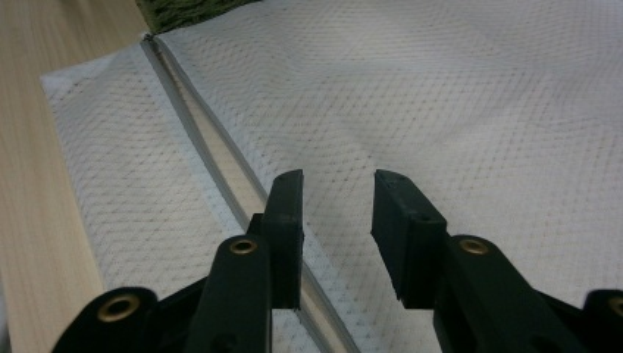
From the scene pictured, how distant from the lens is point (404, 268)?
0.08 metres

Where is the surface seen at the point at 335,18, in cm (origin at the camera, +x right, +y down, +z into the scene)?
(2.0, -12.8, 25.9)

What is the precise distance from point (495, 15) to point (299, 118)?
19.8 centimetres

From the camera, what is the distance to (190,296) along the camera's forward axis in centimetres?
6.7

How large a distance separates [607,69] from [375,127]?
18.5 centimetres

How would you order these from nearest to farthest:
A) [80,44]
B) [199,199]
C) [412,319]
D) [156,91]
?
[412,319]
[199,199]
[156,91]
[80,44]

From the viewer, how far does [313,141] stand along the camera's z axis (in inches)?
7.85

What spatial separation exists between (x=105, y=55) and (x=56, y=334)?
0.637ft

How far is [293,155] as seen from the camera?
0.19 m

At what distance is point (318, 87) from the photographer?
0.21 meters

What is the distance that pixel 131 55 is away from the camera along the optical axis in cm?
23.2

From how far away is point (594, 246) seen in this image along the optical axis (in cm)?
17.3

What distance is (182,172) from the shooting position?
7.54 inches

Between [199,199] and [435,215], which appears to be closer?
[435,215]

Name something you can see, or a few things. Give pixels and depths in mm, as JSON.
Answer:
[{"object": "zipper", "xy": [199, 125], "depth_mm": 211}]

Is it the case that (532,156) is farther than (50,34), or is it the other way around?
(50,34)

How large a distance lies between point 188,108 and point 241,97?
0.128 feet

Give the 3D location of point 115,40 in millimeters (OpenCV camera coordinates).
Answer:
(-154, -107, 250)
